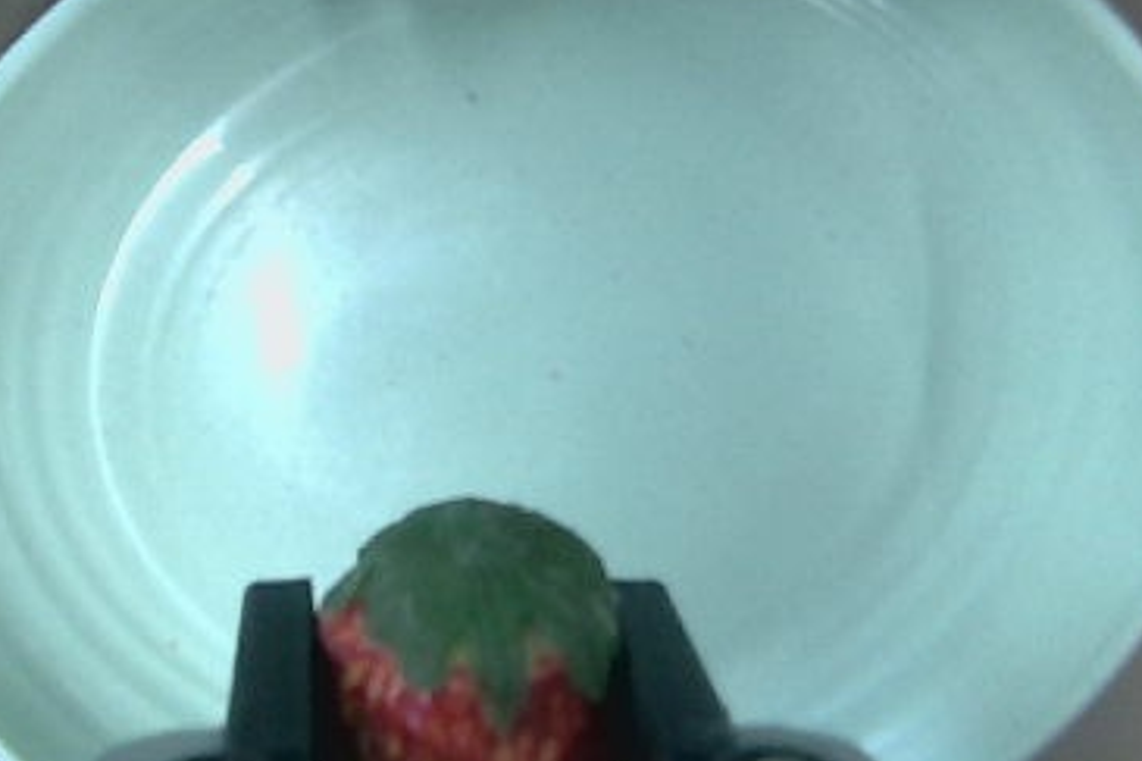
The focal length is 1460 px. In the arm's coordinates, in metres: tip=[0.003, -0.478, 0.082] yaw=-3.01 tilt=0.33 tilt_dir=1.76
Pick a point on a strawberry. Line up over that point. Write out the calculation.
Strawberry: at (467, 631)
Spot straight below the gripper: (461, 660)
Error right in the picture ≈ 0.000 m
Error up in the picture ≈ 0.021 m
Picture right, in the arm's axes = (cos(yaw), sin(yaw)) = (cos(-3.01), sin(-3.01)) = (-0.991, -0.131)
Picture up, in the arm's axes = (-sin(yaw), cos(yaw)) = (0.131, -0.991)
Move = error right × picture right + error up × picture up = 0.000 × (-0.991, -0.131) + 0.021 × (0.131, -0.991) = (0.003, -0.021) m
Goal = tip + move = (0.003, -0.478) + (0.003, -0.021) = (0.006, -0.499) m
Distance to move = √(0.003² + (-0.021)²) = 0.021 m
Already lined up (within 0.02 m)? 0.021 ≥ 0.02, so no
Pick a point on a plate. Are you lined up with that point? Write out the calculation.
Plate: at (661, 183)
Spot straight below the gripper: (461, 660)
Error right in the picture ≈ 0.032 m
Error up in the picture ≈ 0.023 m
Picture right, in the arm's axes = (cos(yaw), sin(yaw)) = (cos(-3.01), sin(-3.01)) = (-0.991, -0.131)
Picture up, in the arm's axes = (-sin(yaw), cos(yaw)) = (0.131, -0.991)
Move = error right × picture right + error up × picture up = 0.032 × (-0.991, -0.131) + 0.023 × (0.131, -0.991) = (-0.029, -0.027) m
Goal = tip + move = (0.003, -0.478) + (-0.029, -0.027) = (-0.026, -0.505) m
Distance to move = √((-0.029)² + (-0.027)²) = 0.040 m
Lined up (within 0.02 m)? 0.040 ≥ 0.02, so no
